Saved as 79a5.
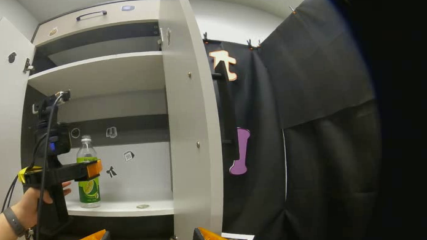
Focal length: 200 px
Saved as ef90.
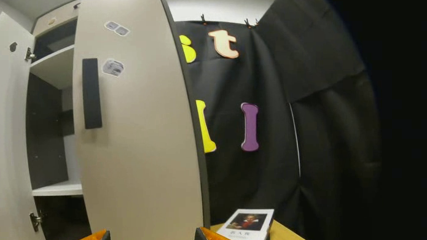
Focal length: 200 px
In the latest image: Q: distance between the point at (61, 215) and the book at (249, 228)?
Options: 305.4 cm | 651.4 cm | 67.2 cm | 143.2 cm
67.2 cm
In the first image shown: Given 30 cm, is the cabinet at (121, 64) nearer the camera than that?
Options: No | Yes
No
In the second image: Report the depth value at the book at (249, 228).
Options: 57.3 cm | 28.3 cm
57.3 cm
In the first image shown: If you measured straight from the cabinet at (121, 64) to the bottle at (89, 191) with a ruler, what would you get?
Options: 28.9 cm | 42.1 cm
42.1 cm
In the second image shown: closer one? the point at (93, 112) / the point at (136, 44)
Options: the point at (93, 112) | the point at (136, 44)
the point at (93, 112)
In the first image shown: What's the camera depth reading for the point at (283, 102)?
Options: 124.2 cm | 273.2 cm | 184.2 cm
124.2 cm
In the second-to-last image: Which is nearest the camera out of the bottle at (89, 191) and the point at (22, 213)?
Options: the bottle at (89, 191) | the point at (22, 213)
the point at (22, 213)
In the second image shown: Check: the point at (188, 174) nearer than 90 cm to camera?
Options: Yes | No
Yes
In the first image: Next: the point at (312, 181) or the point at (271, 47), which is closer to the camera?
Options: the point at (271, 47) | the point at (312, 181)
the point at (312, 181)
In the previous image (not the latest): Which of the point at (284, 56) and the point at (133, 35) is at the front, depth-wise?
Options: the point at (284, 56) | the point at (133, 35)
the point at (133, 35)
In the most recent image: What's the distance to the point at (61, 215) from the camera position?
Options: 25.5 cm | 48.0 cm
48.0 cm
